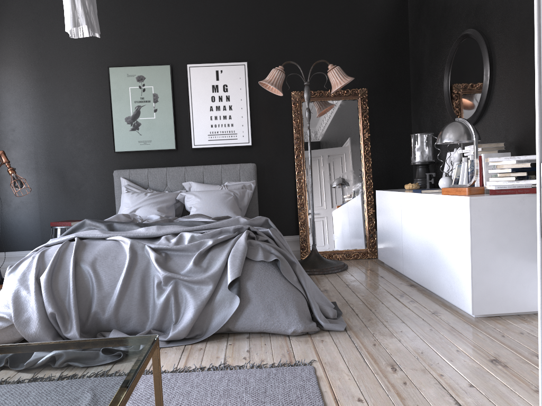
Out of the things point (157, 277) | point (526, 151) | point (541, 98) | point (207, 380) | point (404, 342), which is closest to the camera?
point (541, 98)

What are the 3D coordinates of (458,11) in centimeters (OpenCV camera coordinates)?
(187, -200, 467)

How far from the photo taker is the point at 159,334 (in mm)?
3231

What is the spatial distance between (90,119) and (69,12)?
3.88 metres

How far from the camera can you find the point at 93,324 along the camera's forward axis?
10.6ft

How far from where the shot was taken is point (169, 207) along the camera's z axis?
17.9 feet

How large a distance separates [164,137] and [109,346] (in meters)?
4.75

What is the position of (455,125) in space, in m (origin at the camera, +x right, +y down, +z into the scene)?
(1.39, -0.66, 3.54)

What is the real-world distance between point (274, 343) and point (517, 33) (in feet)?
9.99

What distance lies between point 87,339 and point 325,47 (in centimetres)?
530

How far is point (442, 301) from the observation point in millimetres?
3880

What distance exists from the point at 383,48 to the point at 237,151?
2.32m

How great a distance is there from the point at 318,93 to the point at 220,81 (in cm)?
125

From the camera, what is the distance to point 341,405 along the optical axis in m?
2.20

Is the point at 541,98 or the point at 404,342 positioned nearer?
the point at 541,98

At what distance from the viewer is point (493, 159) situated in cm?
337

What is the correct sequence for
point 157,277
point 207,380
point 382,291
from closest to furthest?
point 207,380 → point 157,277 → point 382,291

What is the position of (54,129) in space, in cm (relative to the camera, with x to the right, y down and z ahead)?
(-274, -105, 594)

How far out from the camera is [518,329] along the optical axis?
10.2 ft

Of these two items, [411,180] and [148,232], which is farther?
[411,180]

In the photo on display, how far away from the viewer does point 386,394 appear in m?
2.29

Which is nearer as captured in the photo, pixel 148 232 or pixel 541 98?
pixel 541 98

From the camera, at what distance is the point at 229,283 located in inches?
127
